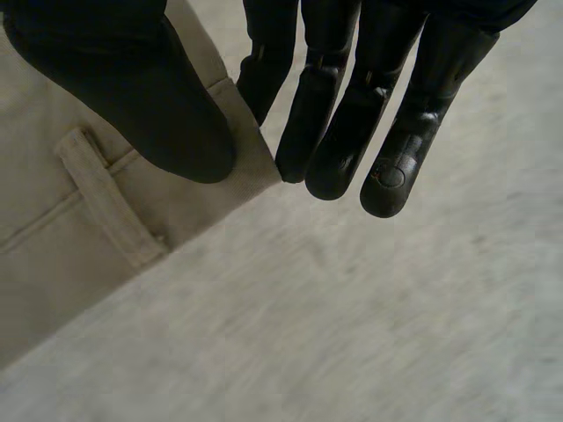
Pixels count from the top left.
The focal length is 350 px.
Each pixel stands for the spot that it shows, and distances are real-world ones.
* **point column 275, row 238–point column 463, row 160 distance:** 38.9 centimetres.
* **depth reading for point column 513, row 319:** 61.9 centimetres.
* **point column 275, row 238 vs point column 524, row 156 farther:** Point column 524, row 156.
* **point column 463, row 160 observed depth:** 65.3 centimetres.
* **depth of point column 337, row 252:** 58.9 centimetres.
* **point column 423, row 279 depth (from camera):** 60.5 centimetres.
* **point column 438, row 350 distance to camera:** 58.8 centimetres.
